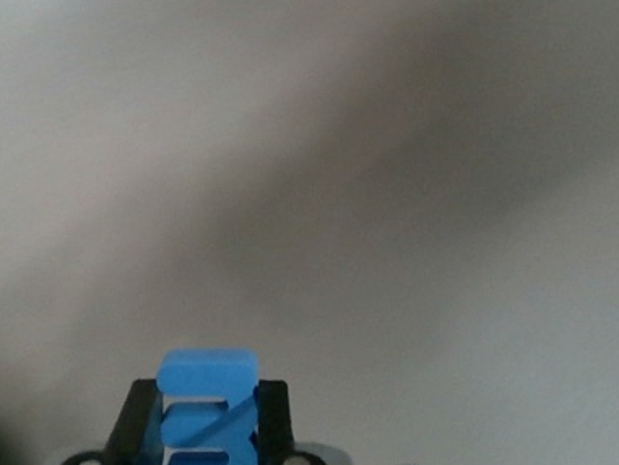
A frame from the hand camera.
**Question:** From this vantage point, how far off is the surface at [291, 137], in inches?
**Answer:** 7.3 inches

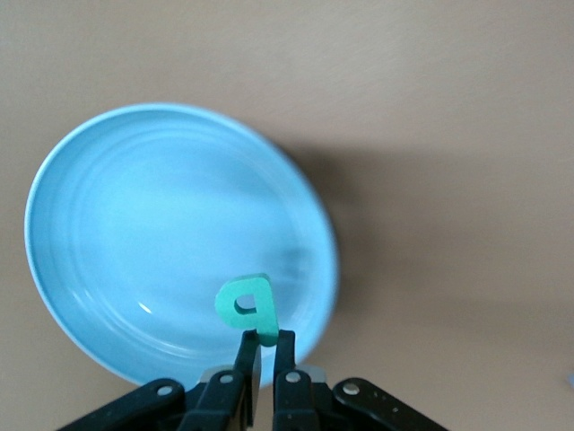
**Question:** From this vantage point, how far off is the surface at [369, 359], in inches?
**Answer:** 10.0 inches

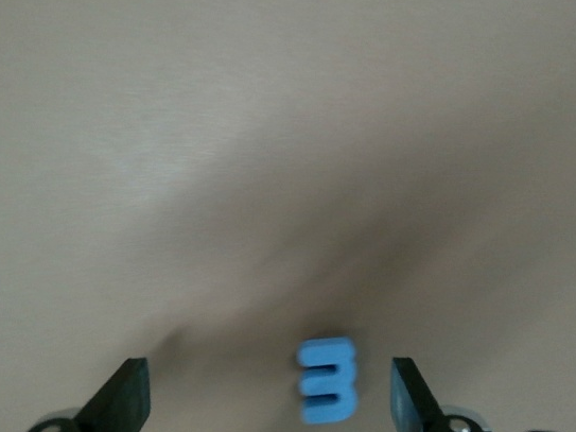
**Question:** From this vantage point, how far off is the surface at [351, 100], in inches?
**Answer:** 6.9 inches

